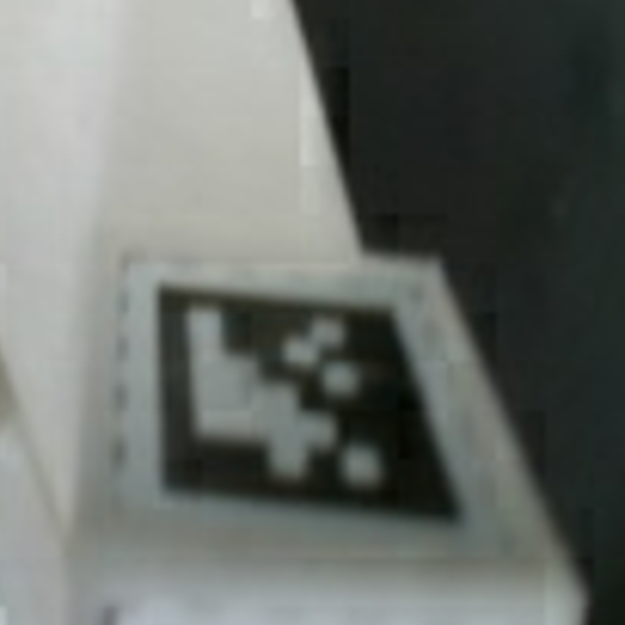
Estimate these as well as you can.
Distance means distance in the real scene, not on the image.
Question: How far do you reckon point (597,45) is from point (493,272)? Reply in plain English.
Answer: Best guess: 32 millimeters.

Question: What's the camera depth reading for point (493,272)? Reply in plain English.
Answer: Its depth is about 201 millimeters.

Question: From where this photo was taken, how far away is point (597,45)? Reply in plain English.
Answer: Depth: 194 millimeters.

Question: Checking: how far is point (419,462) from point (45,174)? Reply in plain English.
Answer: They're about 33 millimeters apart.

